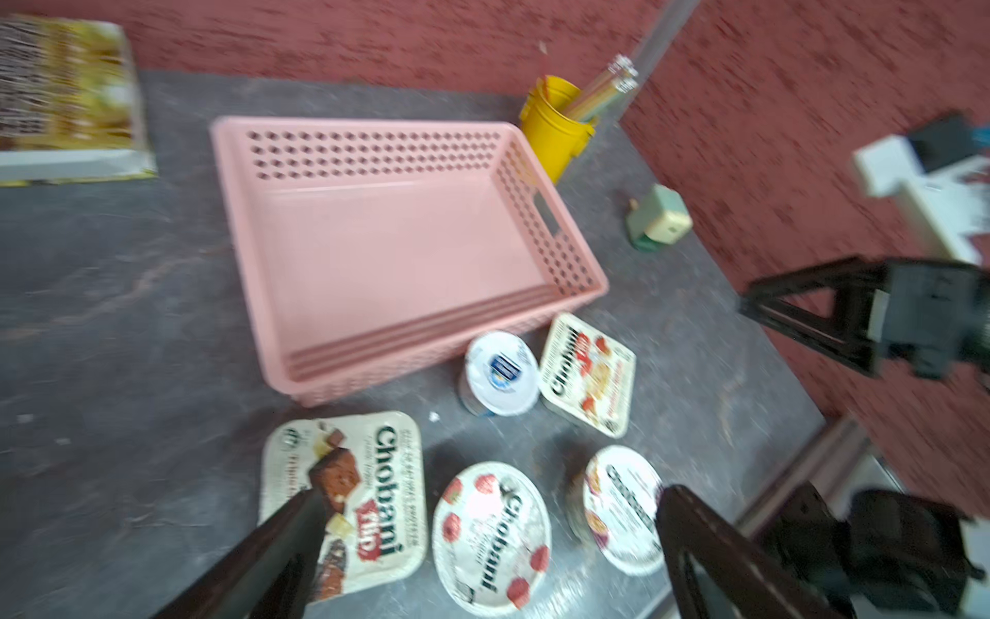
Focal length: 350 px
With respect to the fingers, the pink basket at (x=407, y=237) is located on the left.
The distance from the fingertips to the rectangular strawberry Chobani yogurt at (x=586, y=364) is 0.311 meters.
The approach-axis offset between the TCP and the pink basket is 0.353 meters.
